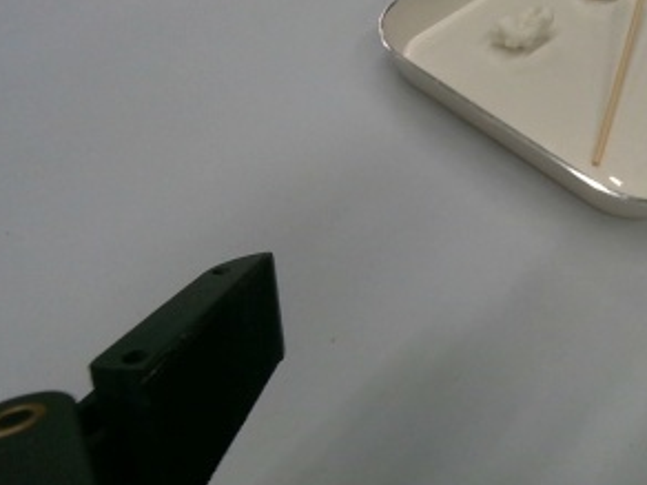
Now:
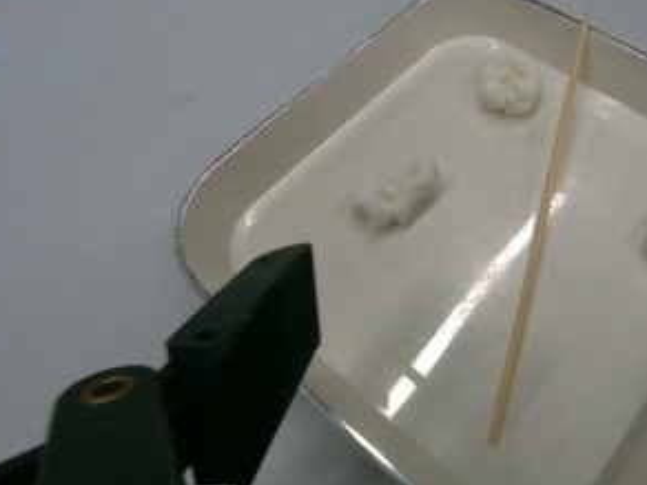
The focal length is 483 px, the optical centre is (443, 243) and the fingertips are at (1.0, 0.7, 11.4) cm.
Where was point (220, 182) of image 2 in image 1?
[406, 6]
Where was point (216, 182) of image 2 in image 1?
[404, 4]
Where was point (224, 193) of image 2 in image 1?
[408, 16]
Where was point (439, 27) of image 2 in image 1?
out of view
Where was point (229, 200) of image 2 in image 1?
[408, 22]
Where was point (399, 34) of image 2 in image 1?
out of view
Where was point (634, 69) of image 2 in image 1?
out of view
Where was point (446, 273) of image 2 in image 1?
[559, 80]
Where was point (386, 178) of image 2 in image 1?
[517, 17]
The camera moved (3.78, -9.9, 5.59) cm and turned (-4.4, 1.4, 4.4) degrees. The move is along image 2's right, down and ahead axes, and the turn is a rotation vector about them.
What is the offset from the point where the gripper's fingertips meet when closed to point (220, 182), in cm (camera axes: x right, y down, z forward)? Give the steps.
Match in image 1: (406, 6)
Lens distortion: small
Without the rotation = (406, 6) rotated by (4.4, -1.4, -4.4) degrees = (372, -38)
Disparity in y = -38 − 182 = -220 px
Pixels from centre = -38 − 243 = -281 px
Depth = (focal length × move down − pixels from centre × move ahead) ÷ disparity = (483 × (-9.9) − (-281) × 5.59) ÷ (-220) = (-4781.7 − (-1570.79)) ÷ (-220) = -3210.91 ÷ (-220) = 14.6 cm
Right of the camera = (x − centre x) × depth ÷ focal length = (220 − 443) × 14.6 ÷ 483 = -6.7 cm
Down from the camera = (y − centre y) × depth ÷ focal length = (182 − 243) × 14.6 ÷ 483 = -1.8 cm
From the fingertips = (right, down, depth) − fingertips = (-6.7, -1.8, 14.6) − (1.0, 0.7, 11.4) = (-7.7, -2.5, 3.2) cm
If I closed now, would that point be between the fingertips? no
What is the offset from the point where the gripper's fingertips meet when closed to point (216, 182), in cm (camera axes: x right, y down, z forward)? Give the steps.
Match in image 1: (404, 4)
Lens distortion: small
Without the rotation = (404, 4) rotated by (4.4, -1.4, -4.4) degrees = (370, -40)
Disparity in y = -40 − 182 = -222 px
Pixels from centre = -40 − 243 = -283 px
Depth = (focal length × move down − pixels from centre × move ahead) ÷ disparity = (483 × (-9.9) − (-283) × 5.59) ÷ (-222) = (-4781.7 − (-1581.97)) ÷ (-222) = -3199.73 ÷ (-222) = 14.4 cm
Right of the camera = (x − centre x) × depth ÷ focal length = (216 − 443) × 14.4 ÷ 483 = -6.8 cm
Down from the camera = (y − centre y) × depth ÷ focal length = (182 − 243) × 14.4 ÷ 483 = -1.8 cm
From the fingertips = (right, down, depth) − fingertips = (-6.8, -1.8, 14.4) − (1.0, 0.7, 11.4) = (-7.8, -2.5, 3.0) cm
If I closed now, would that point be between the fingertips? no
